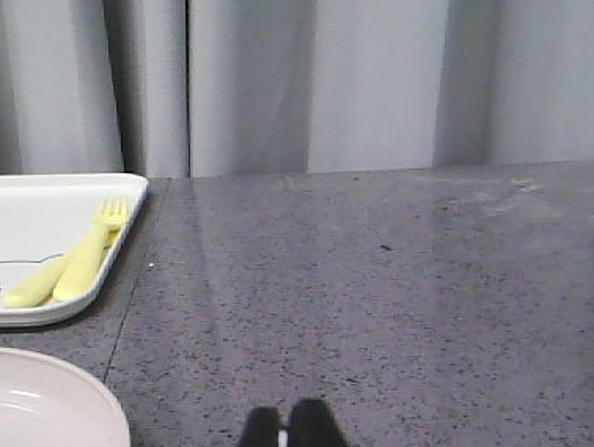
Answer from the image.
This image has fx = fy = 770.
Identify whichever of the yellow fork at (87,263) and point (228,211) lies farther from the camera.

Point (228,211)

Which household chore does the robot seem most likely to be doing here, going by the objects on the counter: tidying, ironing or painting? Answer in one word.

tidying

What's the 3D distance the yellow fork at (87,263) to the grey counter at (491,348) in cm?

25.5 centimetres

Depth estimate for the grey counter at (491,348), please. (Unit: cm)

41.2 centimetres

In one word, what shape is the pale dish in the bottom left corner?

round

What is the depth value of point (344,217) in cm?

61.0 centimetres

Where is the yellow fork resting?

in the white tray

